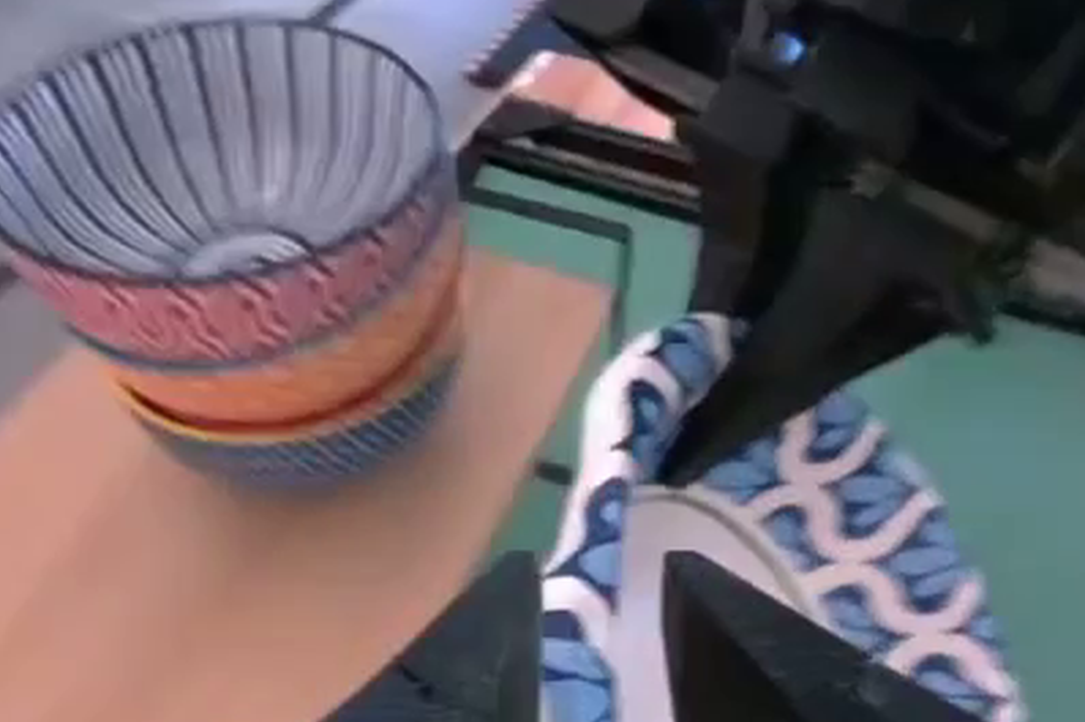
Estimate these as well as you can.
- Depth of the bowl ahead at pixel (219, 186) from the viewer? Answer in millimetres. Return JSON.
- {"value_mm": 267}
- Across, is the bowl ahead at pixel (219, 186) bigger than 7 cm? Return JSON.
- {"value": true}
